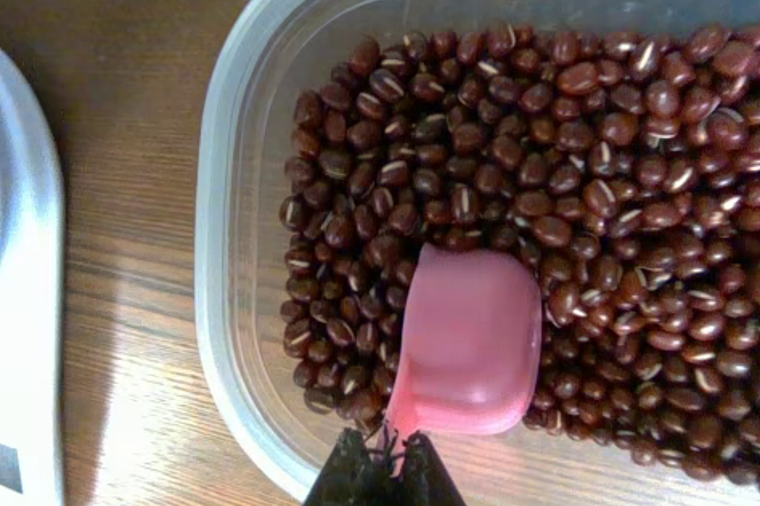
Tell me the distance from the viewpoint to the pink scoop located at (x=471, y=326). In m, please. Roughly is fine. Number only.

0.11

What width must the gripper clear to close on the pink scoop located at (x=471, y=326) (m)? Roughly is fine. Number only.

0.03

